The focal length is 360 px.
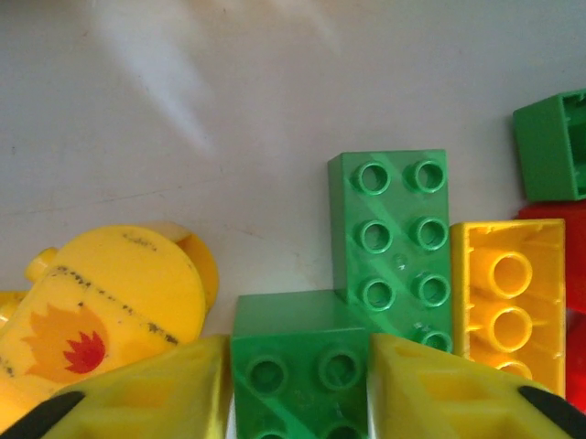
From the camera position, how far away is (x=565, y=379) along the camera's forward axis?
0.373 feet

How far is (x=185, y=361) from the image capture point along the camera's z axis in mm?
76

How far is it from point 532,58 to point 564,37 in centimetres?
1.4

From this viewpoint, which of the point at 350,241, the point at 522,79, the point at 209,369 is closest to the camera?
the point at 209,369

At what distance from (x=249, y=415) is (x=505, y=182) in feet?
0.368

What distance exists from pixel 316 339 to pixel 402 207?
0.145 feet

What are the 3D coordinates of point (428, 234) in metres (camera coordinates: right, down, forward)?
(0.038, 0.004, 0.102)

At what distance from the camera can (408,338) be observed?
0.336ft

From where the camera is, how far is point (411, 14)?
121 mm

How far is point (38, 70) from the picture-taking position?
4.28 inches

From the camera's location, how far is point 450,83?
0.123m

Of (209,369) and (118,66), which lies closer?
(209,369)

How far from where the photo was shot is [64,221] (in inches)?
4.37

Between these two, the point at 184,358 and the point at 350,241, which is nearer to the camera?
the point at 184,358

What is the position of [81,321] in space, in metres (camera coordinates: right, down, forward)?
(-0.049, 0.024, 0.082)

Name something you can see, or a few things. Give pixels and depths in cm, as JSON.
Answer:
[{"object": "small green brick", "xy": [298, 365], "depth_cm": 8.1}, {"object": "yellow brick", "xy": [508, 293], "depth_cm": 10.4}, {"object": "long green brick", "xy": [391, 242], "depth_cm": 9.9}, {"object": "worktop", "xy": [229, 111], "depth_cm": 11.5}]

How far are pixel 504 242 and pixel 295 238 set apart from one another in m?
0.063

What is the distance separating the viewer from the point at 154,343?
84 millimetres
